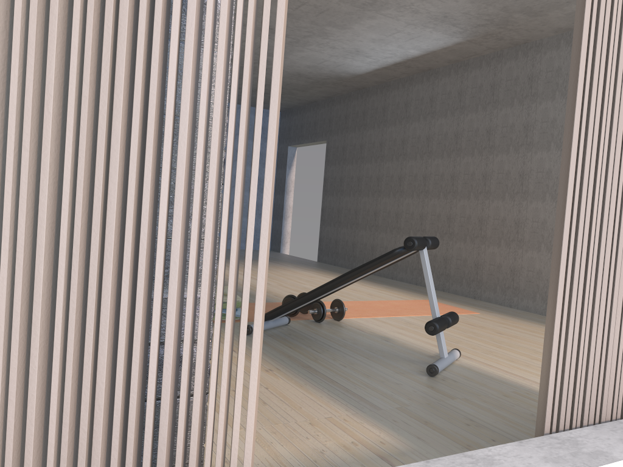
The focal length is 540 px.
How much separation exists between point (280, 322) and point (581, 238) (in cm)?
255

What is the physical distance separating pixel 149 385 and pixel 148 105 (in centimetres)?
52

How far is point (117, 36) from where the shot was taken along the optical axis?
93 centimetres

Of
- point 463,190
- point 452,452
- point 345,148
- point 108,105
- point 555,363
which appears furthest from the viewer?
point 345,148

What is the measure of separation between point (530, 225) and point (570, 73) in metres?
4.17

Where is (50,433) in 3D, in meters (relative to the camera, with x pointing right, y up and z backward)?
(-0.45, -0.34, -0.92)

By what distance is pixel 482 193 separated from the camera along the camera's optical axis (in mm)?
6055

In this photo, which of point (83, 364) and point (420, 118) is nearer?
point (83, 364)

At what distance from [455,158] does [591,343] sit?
5.02m

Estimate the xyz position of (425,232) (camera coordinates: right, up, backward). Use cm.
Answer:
(145, 1, -684)

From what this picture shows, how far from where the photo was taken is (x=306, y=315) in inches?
171

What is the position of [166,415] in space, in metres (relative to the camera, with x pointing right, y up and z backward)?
(-0.27, -0.34, -1.01)

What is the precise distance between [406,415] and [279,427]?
584 mm

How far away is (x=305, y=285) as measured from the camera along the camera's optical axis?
614 cm

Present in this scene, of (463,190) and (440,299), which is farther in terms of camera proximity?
(463,190)

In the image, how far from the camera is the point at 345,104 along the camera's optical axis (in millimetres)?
8639

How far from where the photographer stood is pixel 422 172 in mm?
6945

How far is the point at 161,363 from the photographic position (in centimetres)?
152

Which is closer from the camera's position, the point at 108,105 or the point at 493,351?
the point at 108,105

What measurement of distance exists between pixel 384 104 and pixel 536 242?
10.7 ft

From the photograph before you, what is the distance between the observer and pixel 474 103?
20.4 feet

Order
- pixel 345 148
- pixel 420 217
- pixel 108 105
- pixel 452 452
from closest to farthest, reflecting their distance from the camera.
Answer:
pixel 108 105, pixel 452 452, pixel 420 217, pixel 345 148

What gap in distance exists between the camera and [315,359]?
3106 millimetres
